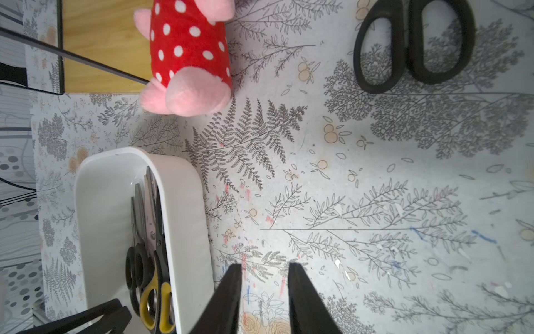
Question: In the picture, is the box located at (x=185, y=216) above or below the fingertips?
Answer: The box located at (x=185, y=216) appears above the fingertips in the picture.

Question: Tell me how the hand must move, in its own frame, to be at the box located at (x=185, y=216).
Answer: It's 82 mm left, 40 mm down and 86 mm forward in the gripper's frame.

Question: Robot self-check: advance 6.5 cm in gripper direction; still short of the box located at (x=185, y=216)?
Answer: yes

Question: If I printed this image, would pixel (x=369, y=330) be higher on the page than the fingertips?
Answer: No.

